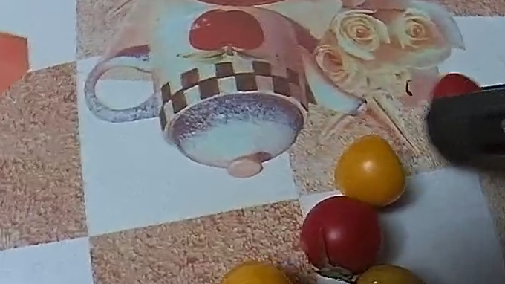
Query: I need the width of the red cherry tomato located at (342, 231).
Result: 2.2 cm
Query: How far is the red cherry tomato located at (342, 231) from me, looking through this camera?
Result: 11.9 cm
